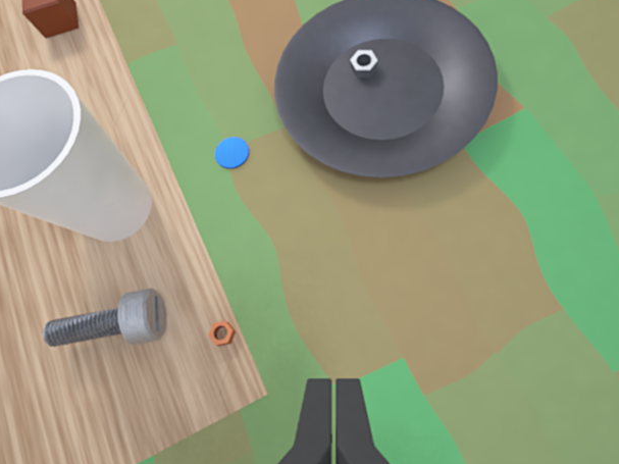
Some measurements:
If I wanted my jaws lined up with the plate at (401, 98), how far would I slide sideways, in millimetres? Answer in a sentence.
Centering the tool tip on the plate at (401, 98) calls for a sideways translation of 46 millimetres to the right.
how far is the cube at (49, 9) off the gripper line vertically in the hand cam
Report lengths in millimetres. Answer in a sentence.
The up/down offset of the cube at (49, 9) from the tool axis, in the end effector's frame, is 156 millimetres up.
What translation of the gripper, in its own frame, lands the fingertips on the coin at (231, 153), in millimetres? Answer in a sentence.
Getting the fingertips onto the coin at (231, 153) requires moving 69 millimetres to the left, 56 millimetres up and 194 millimetres forward.
